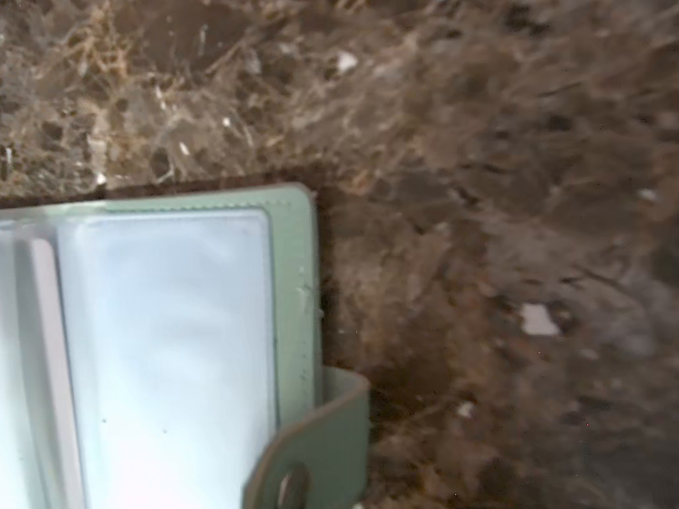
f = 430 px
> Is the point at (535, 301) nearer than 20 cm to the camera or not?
Yep
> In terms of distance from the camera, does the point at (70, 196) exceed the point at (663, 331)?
Yep
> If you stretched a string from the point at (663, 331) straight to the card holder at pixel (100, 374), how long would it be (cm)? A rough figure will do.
13 cm
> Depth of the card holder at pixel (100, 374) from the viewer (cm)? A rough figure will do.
11 cm
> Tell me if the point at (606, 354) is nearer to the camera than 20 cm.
Yep
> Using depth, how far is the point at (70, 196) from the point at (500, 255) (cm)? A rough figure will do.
12 cm
